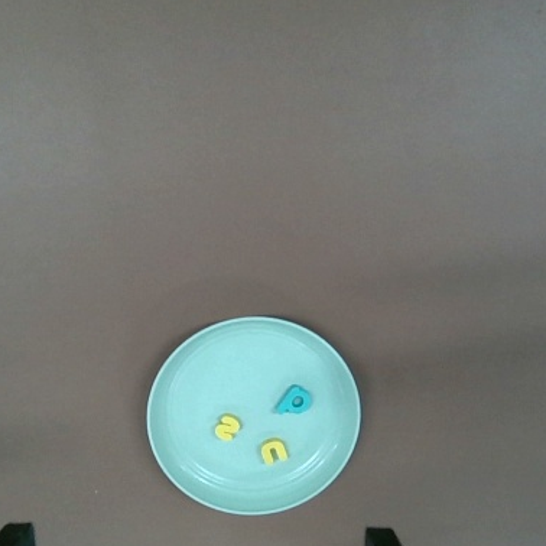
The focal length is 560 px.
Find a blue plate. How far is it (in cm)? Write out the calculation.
Location: (253, 402)
Opposite edges: (148, 415), (360, 415)
Size in the image = 360 - 148 = 212 px
Actual size ~ 19.7 cm
Depth = focal length * actual size / size in the image = 560 * 19.7 / 212 = 52.0 cm
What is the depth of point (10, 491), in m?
0.558
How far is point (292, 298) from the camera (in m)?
0.514
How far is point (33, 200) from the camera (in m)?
0.483
